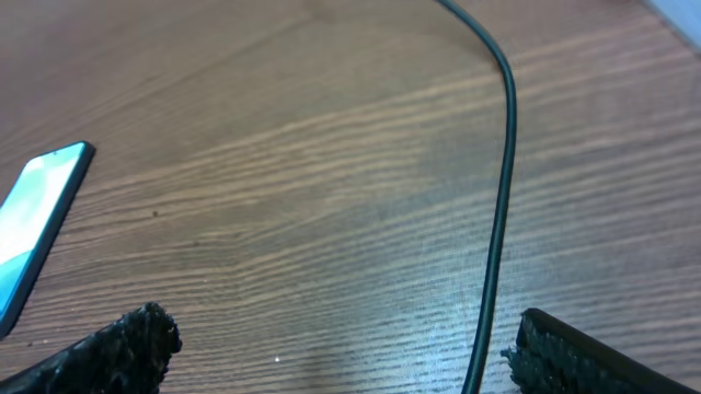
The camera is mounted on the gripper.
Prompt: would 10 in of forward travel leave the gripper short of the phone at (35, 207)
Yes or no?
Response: No

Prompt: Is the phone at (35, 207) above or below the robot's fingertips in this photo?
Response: Above

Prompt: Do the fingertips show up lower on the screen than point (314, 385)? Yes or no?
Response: No

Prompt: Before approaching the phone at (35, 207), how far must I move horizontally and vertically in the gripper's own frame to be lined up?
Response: 9.9 in to the left and 2.2 in down

